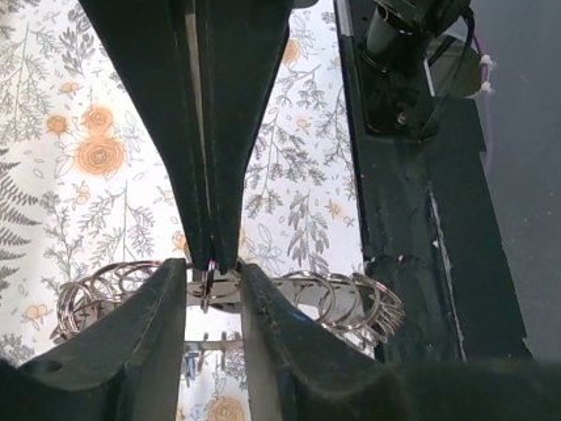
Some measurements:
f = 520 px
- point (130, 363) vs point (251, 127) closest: point (130, 363)
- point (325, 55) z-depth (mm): 551
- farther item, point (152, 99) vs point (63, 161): point (63, 161)
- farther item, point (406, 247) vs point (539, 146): point (539, 146)
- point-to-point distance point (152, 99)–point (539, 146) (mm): 508
